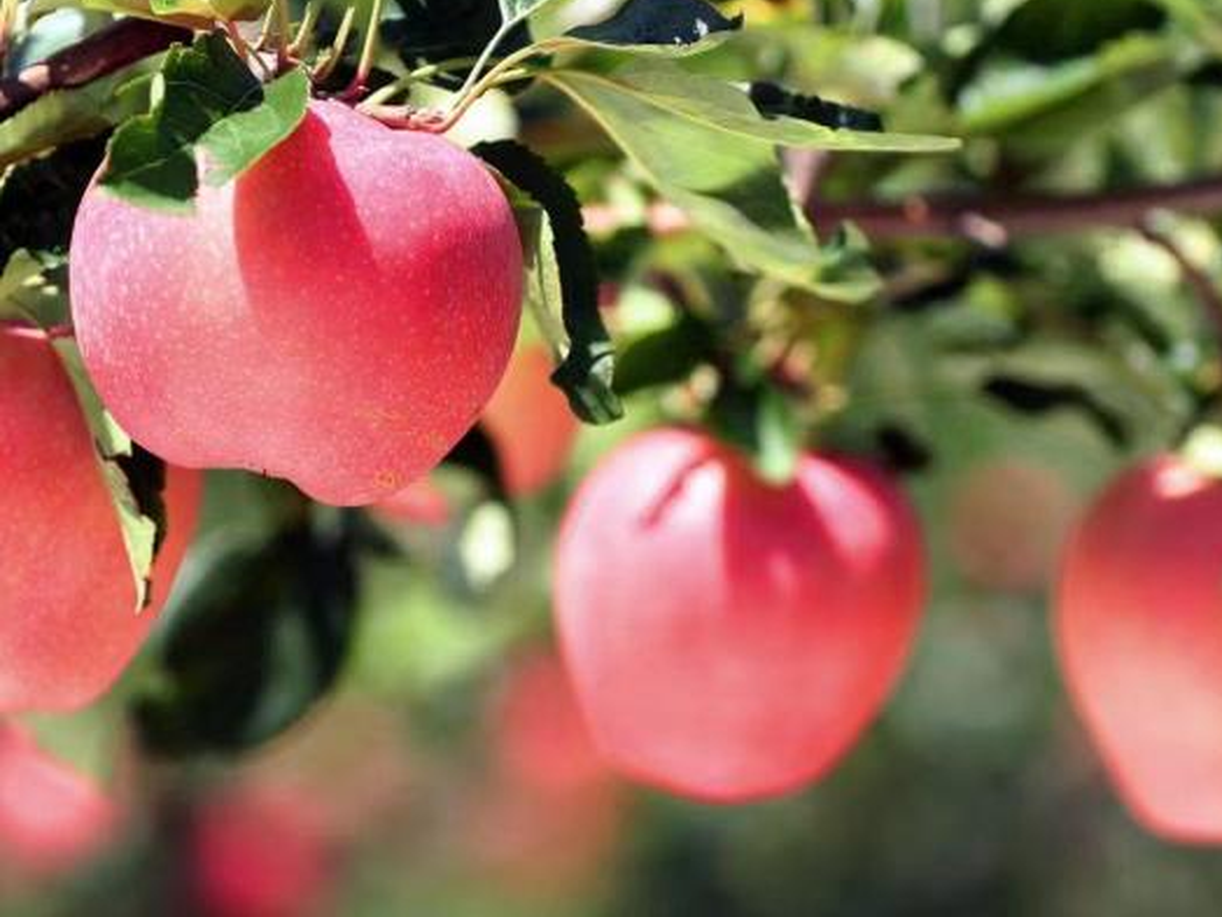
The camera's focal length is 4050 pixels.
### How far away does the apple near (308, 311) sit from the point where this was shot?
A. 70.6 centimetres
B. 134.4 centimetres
A

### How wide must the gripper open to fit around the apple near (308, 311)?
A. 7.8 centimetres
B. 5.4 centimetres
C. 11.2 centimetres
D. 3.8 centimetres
A

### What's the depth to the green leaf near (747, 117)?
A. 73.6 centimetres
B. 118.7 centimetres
A

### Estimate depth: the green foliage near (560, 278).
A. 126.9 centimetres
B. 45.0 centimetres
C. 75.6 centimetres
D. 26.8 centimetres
C

